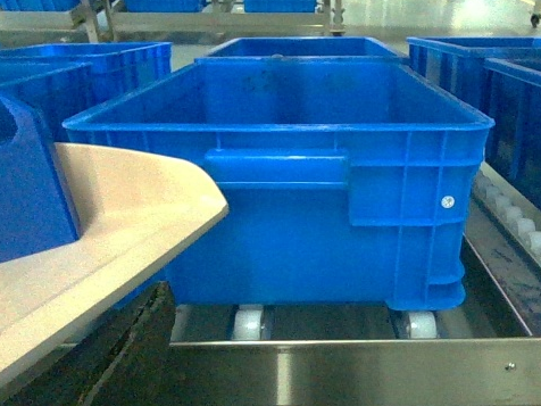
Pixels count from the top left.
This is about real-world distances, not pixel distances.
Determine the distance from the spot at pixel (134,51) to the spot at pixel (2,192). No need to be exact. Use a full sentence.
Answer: The 3D distance between the spot at pixel (134,51) and the spot at pixel (2,192) comes to 0.76 m.
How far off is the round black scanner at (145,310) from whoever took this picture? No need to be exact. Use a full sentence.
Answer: I can't answer that: there isn't a round black scanner in the photo.
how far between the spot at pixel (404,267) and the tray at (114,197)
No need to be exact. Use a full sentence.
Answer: The actual distance between the spot at pixel (404,267) and the tray at (114,197) is close to 0.22 m.
